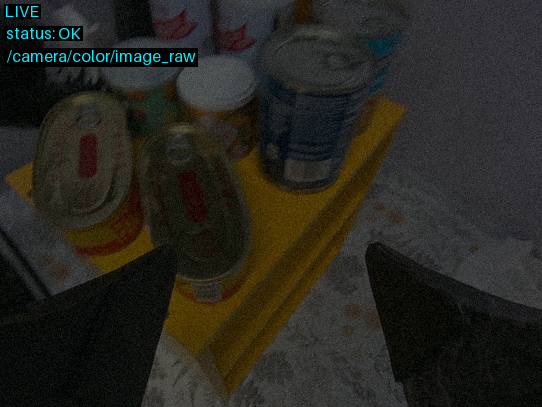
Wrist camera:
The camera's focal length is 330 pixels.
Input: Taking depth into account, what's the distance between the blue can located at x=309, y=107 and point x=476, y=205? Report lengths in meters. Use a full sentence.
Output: Between the blue can located at x=309, y=107 and point x=476, y=205, the distance is 0.667 m.
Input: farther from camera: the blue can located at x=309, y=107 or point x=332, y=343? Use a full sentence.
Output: For the blue can located at x=309, y=107 versus point x=332, y=343, the deeper object is point x=332, y=343.
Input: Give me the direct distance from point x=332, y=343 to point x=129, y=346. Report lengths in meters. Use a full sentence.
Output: Point x=332, y=343 and point x=129, y=346 are 0.519 m apart.
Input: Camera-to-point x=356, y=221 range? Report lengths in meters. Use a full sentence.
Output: Point x=356, y=221 appears at a camera distance of 0.710 m.
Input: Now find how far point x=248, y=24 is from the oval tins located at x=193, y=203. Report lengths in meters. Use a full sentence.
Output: From the oval tins located at x=193, y=203 to point x=248, y=24 it is 0.155 m.
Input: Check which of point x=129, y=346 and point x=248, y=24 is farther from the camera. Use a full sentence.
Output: Between point x=129, y=346 and point x=248, y=24, the greater distance from the camera belongs to point x=248, y=24.
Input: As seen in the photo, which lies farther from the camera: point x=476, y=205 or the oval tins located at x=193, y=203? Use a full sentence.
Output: Of point x=476, y=205 and the oval tins located at x=193, y=203, the more remote from the camera is point x=476, y=205.
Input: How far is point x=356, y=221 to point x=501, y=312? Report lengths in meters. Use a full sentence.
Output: The distance from point x=356, y=221 to point x=501, y=312 is 0.653 m.
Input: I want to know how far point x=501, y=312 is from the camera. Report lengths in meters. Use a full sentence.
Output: The distance from the camera to point x=501, y=312 is 0.070 m.
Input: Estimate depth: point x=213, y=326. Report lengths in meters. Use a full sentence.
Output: The camera is separated from point x=213, y=326 by 0.228 m.
